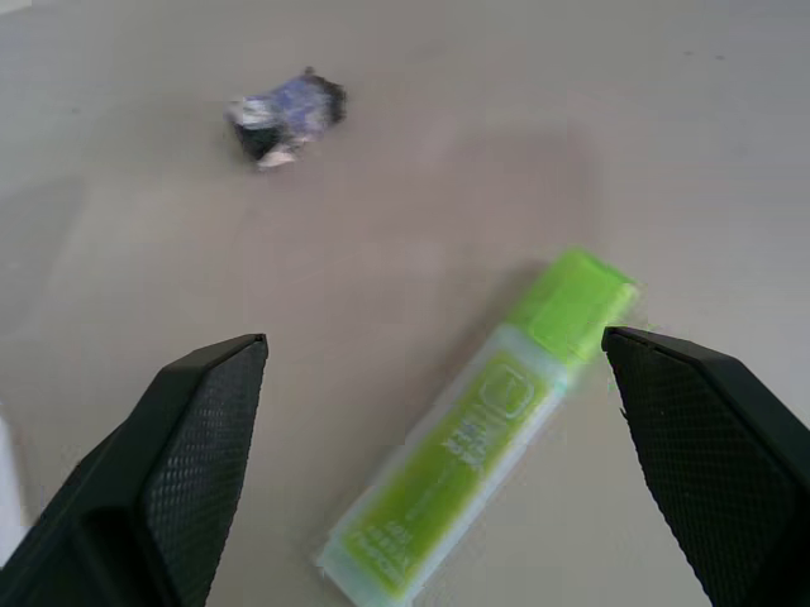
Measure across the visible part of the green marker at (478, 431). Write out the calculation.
Actual size ≈ 2.6 cm
Edge pixels: (437, 400), (517, 461)
Apparent size = √((517 - 437)² + (461 - 400)²) = 101 px
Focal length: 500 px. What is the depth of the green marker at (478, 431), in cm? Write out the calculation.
Depth = focal length × actual size / apparent size = 500 × 2.6 / 101 = 12.9 cm
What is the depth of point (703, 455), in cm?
7.1
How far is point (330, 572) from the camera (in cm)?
12.3
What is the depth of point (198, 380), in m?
0.07
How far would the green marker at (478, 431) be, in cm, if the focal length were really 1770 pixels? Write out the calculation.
Depth = focal length × actual size / apparent size = 1770 × 2.6 / 101 = 45.6 cm
